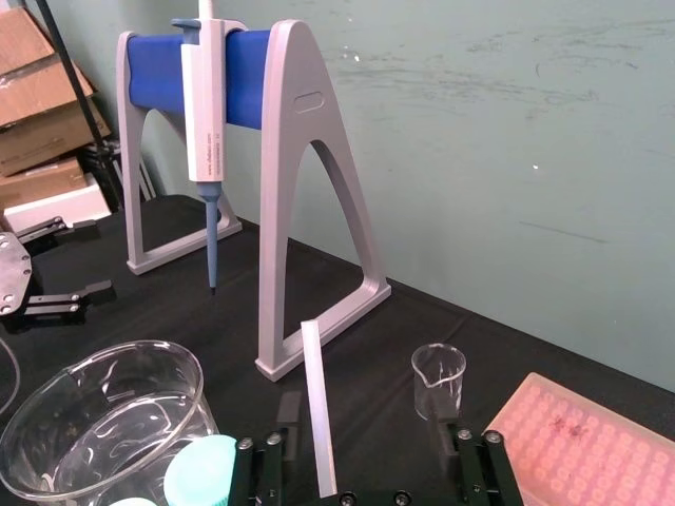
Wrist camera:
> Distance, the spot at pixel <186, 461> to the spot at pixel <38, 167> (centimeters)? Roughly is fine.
approximately 173 centimeters
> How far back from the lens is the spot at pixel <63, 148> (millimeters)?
approximately 1515 millimeters
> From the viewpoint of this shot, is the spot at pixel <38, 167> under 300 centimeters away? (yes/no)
yes
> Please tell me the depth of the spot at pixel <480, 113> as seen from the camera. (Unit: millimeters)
approximately 594 millimeters
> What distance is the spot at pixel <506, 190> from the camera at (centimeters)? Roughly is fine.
approximately 62 centimeters
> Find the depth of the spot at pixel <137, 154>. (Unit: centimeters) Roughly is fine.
approximately 49 centimeters
